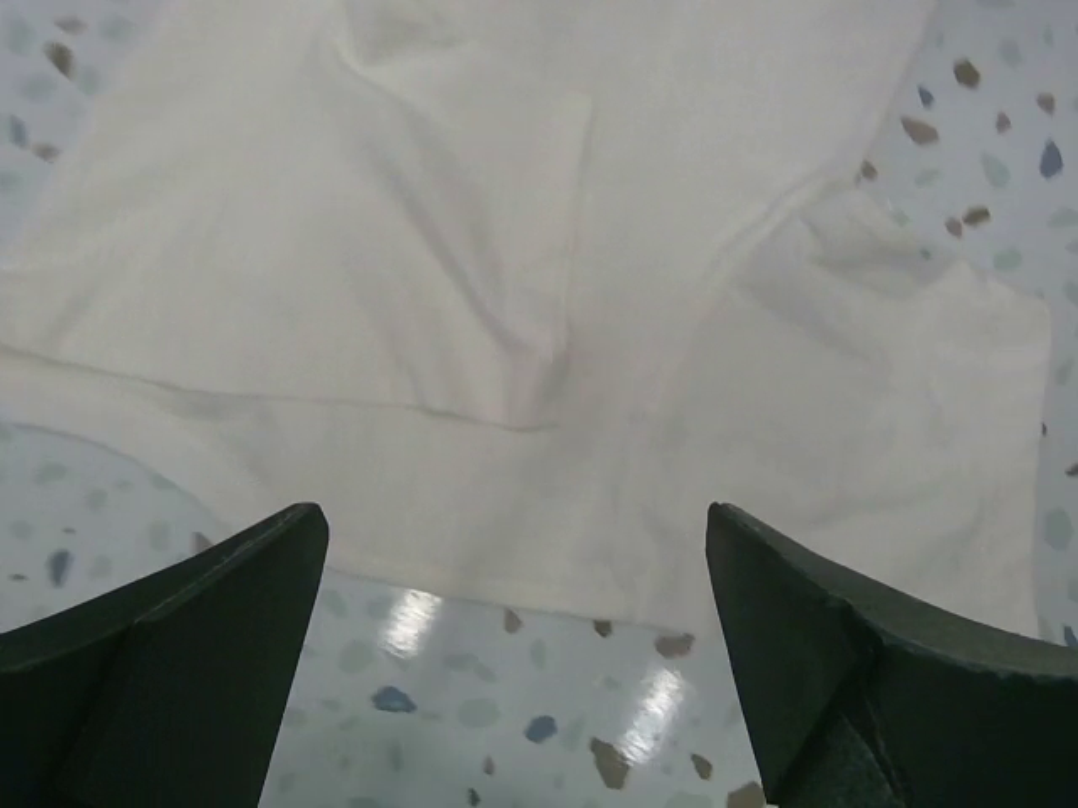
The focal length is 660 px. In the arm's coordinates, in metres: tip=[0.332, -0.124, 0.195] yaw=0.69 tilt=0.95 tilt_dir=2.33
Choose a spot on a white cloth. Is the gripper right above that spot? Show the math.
White cloth: pixel (878, 404)
Going straight down, the gripper lands at: (562, 497)
Gap right in the picture ≈ 0.157 m
Gap up in the picture ≈ 0.046 m
Picture right, in the arm's axes = (cos(yaw), sin(yaw)) = (cos(0.69), sin(0.69)) = (0.771, 0.637)
Picture up, in the arm's axes = (-sin(yaw), cos(yaw)) = (-0.637, 0.771)
Move = gap right · picture right + gap up · picture up = 0.157 · (0.771, 0.637) + 0.046 · (-0.637, 0.771) = (0.092, 0.135) m
Target = tip + move = (0.332, -0.124) + (0.092, 0.135) = (0.424, 0.011) m
Distance to move = √(0.092² + 0.135²) = 0.163 m
Lined up (within 0.02 m)? 0.163 ≥ 0.02, so no
